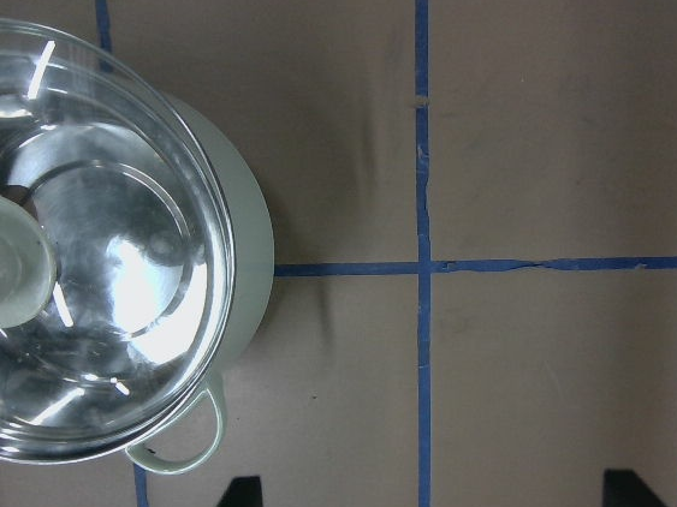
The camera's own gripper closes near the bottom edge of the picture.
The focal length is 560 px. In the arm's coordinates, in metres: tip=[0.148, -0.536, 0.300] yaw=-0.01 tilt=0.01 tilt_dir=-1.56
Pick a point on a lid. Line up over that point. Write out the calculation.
Lid: at (102, 163)
Spot straight below the gripper: (403, 317)
Gap right in the picture ≈ -0.209 m
Gap up in the picture ≈ 0.122 m
Picture right, in the arm's axes = (cos(yaw), sin(yaw)) = (cos(-0.01), sin(-0.01)) = (1.000, -0.010)
Picture up, in the arm's axes = (-sin(yaw), cos(yaw)) = (0.010, 1.000)
Move = gap right × picture right + gap up × picture up = -0.209 × (1.000, -0.010) + 0.122 × (0.010, 1.000) = (-0.208, 0.124) m
Target = tip + move = (0.148, -0.536) + (-0.208, 0.124) = (-0.060, -0.412) m
Distance to move = √((-0.208)² + 0.124²) = 0.242 m
Lined up already (within 0.02 m)? 0.242 ≥ 0.02, so no
